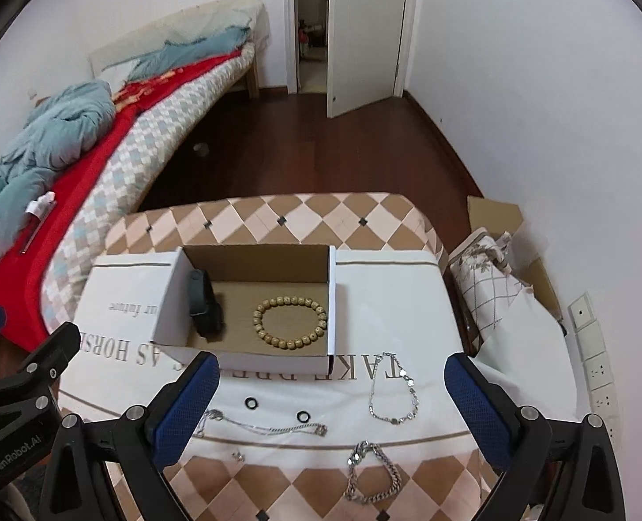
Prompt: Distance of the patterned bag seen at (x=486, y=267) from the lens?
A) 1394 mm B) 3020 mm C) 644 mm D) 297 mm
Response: C

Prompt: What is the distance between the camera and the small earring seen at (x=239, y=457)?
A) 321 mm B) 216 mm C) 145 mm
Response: B

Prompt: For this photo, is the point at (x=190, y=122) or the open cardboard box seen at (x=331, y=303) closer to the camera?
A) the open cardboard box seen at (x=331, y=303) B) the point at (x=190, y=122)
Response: A

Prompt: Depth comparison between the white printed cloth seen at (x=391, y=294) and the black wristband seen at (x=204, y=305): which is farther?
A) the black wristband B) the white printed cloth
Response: B

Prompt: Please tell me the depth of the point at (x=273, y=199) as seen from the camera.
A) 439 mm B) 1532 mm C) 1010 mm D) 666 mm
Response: A

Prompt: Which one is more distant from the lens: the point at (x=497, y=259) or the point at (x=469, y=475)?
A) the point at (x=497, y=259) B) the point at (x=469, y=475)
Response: A

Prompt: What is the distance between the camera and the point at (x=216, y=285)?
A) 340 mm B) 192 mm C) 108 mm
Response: A

